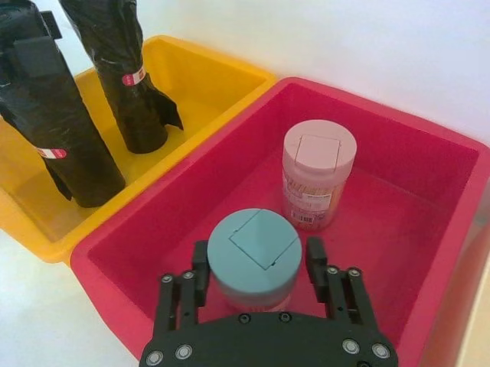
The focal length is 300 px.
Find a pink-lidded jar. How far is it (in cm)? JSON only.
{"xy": [320, 148], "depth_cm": 20.3}
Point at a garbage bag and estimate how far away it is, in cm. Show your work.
Position in the image: (41, 105)
Edge pixels: (7, 121), (77, 91)
Size in the image = sqrt((77 - 7)^2 + (121 - 91)^2) = 76 px
True size ≈ 4.9 cm
Distance from the camera = focal length * true size / size in the image = 300 * 4.9 / 76 = 19.3 cm
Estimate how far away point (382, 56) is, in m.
0.233
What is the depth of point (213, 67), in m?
0.320
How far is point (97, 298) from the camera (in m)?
0.159
